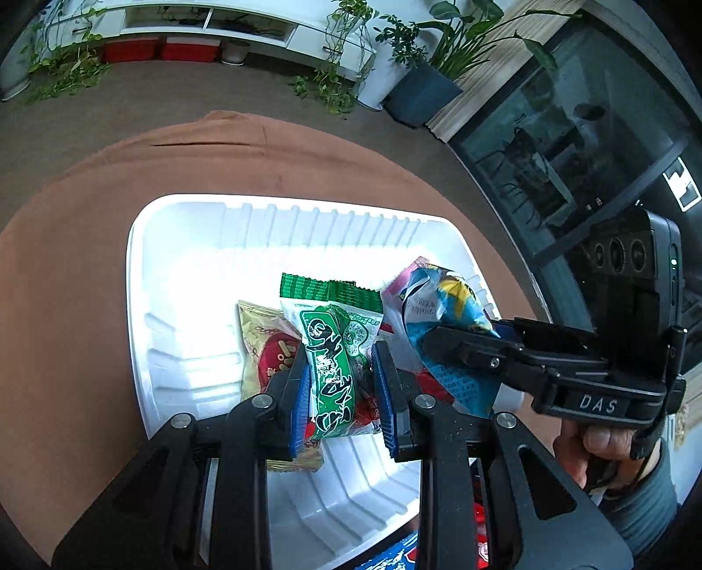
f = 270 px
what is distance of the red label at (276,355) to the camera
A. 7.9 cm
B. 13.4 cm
B
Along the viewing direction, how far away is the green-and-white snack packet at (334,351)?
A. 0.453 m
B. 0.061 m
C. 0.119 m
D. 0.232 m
C
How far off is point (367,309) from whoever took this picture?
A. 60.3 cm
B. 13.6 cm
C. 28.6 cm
B
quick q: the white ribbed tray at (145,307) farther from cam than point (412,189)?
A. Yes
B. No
B
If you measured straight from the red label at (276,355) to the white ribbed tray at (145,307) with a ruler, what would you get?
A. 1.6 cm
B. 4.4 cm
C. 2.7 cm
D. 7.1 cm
D
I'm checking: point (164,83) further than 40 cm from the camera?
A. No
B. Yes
B
